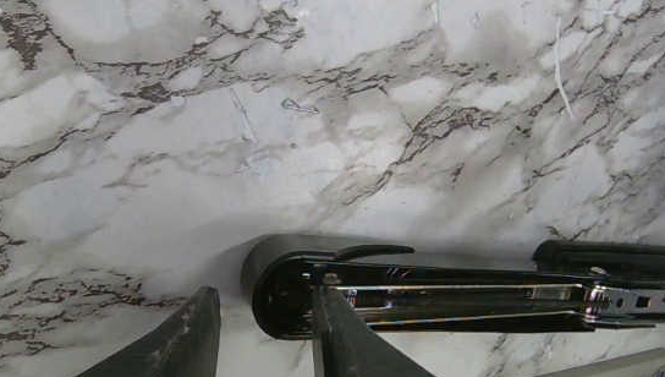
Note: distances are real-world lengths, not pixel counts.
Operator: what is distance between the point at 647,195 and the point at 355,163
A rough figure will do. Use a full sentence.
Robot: As the crow flies, the point at 647,195 to the point at 355,163 is 6 in.
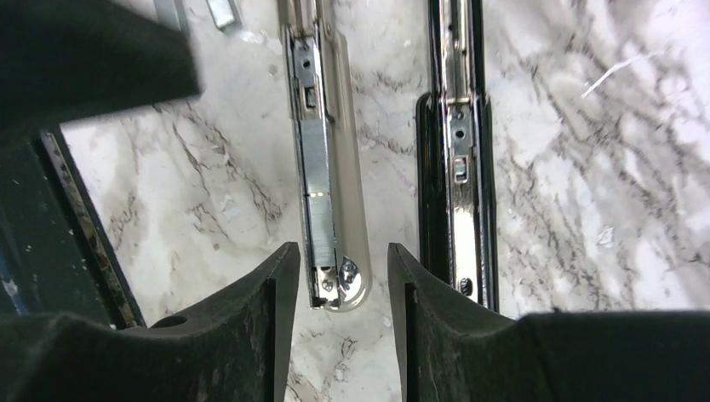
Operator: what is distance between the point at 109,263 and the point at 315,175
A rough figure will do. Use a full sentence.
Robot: As the crow flies, the point at 109,263 to the point at 315,175 is 7 in.
